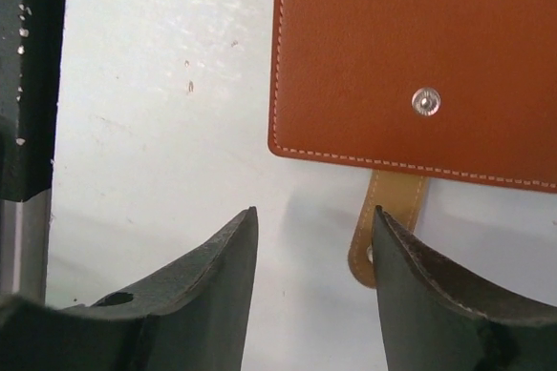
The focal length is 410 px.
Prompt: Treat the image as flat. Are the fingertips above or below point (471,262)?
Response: Above

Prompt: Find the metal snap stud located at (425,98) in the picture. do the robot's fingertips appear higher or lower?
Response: Lower

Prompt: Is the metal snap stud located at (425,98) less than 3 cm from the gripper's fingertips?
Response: No

